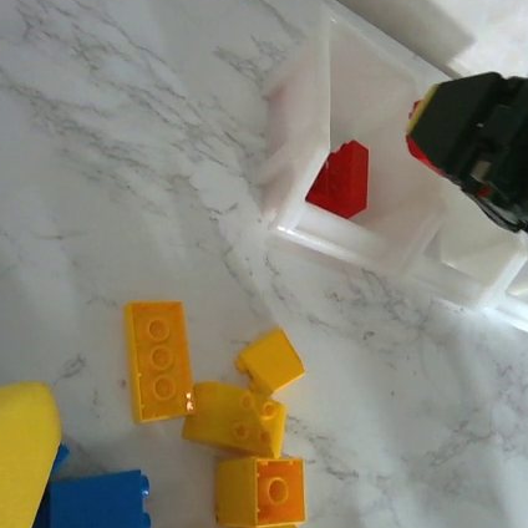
Sweeping a vertical line from the image's left edge toward its right, would it reach the yellow lego @ [156, 323] before the yellow brick @ [272, 363]?

Yes.

If the camera photo were rotated 360 degrees, which side of the red lego @ [339, 191] would the yellow lego @ [156, 323] appear on: right or left?

Left.

